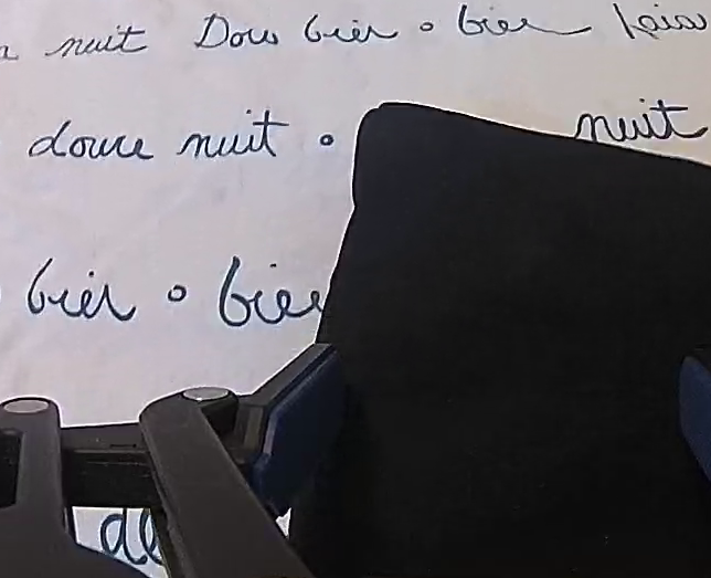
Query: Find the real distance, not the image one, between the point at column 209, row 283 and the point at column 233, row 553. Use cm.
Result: Looks like 16.1 centimeters.
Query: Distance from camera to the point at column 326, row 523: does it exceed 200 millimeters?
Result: Nope
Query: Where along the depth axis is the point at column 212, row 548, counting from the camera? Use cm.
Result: I'd say 7.6 centimeters.
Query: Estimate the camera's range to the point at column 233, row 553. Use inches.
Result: Roughly 3.0 inches.
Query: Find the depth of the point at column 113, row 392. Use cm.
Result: Roughly 20.9 centimeters.
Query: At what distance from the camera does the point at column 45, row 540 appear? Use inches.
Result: About 2.9 inches from the camera.
